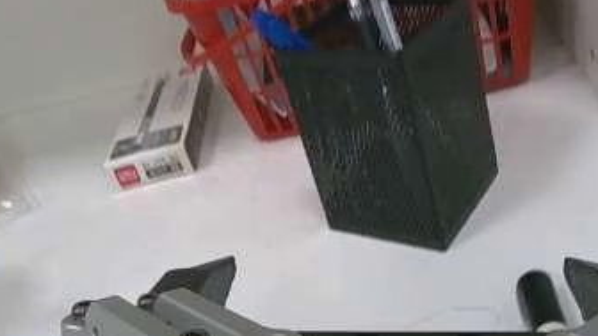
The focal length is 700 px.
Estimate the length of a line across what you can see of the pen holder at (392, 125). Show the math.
Actual size: about 9.4 cm
Endpoints: (303, 141), (486, 110)
Apparent size = sqrt((486 - 303)^2 + (141 - 110)^2) = 186 px
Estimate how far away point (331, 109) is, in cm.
32.4
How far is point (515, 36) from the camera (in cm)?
43.6
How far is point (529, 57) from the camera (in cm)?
45.4
